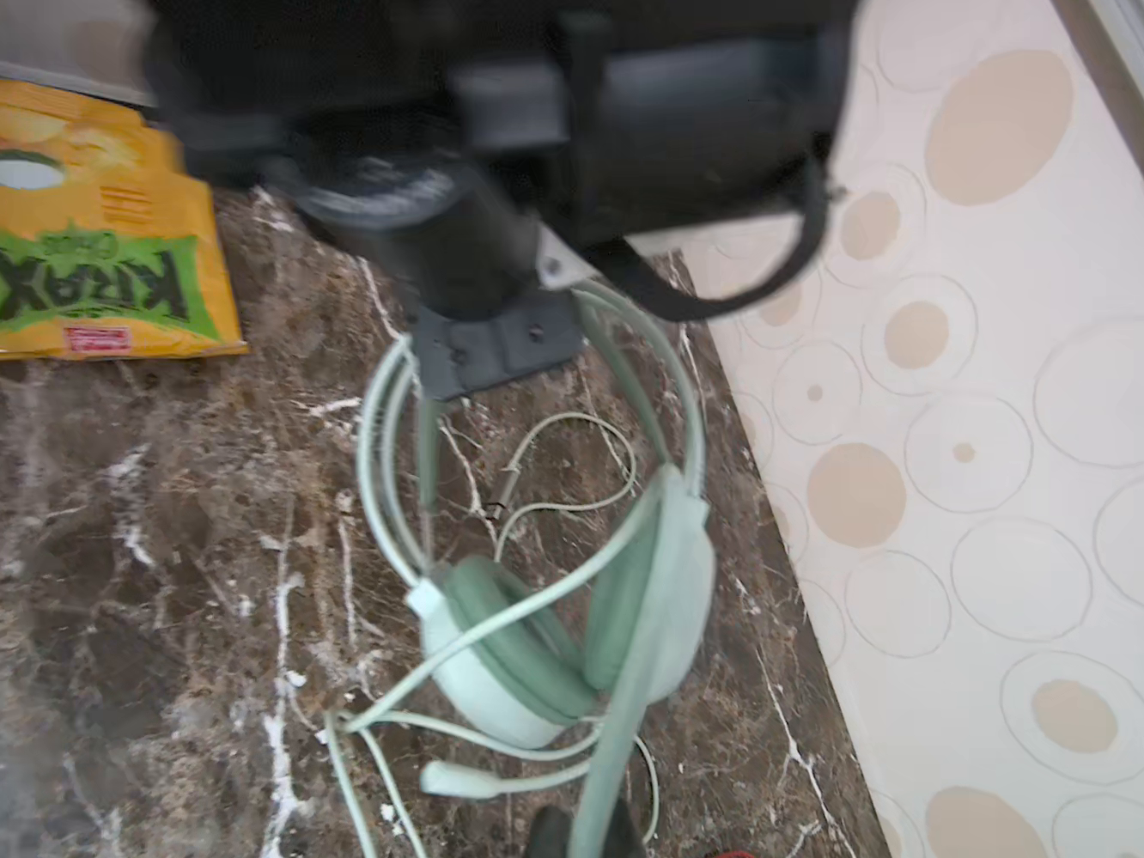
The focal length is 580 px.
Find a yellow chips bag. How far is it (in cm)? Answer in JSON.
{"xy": [60, 221], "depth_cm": 36.9}
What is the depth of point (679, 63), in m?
0.103
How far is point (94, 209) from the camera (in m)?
0.377
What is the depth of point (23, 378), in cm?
34.6
